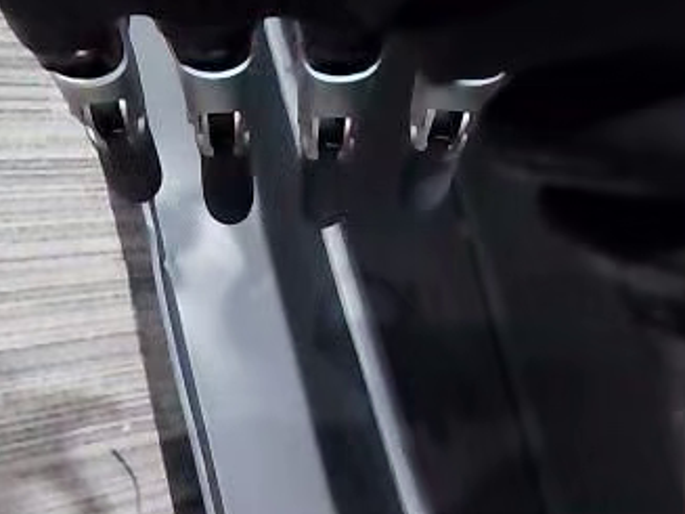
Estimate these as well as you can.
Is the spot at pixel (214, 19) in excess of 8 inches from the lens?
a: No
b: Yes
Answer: a
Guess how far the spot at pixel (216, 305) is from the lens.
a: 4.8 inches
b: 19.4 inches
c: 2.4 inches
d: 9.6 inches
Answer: b
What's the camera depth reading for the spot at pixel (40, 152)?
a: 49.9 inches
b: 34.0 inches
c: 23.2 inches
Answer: c
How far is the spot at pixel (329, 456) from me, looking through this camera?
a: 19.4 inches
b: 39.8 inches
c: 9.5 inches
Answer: a
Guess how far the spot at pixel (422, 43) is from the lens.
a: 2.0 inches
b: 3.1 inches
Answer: b
